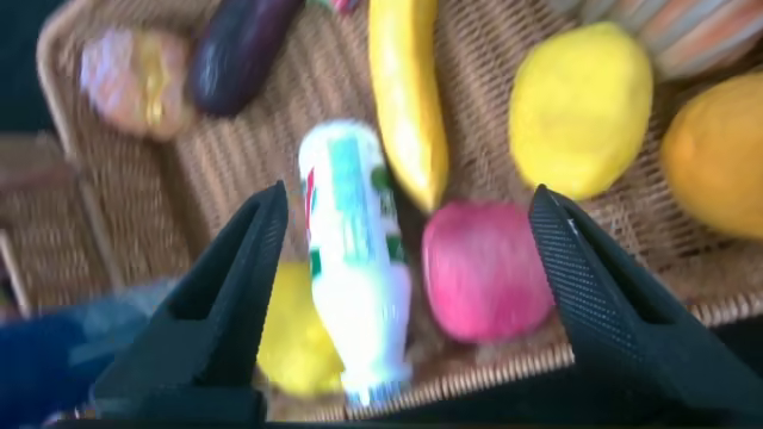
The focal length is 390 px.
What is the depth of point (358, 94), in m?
0.26
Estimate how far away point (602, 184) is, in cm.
17.6
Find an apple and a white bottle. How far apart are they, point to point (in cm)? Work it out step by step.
Apple: at (484, 268), depth ~ 17.1 cm
White bottle: at (357, 249), depth ~ 18.7 cm
Difference across the image ~ 5.8 cm
Depth difference = 18.7 - 17.1 = 1.6 cm
Straight-line distance = sqrt(difference across the image**2 + depth difference**2) = sqrt(5.8**2 + 1.6**2) = 6.0 cm
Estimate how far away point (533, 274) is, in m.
0.17
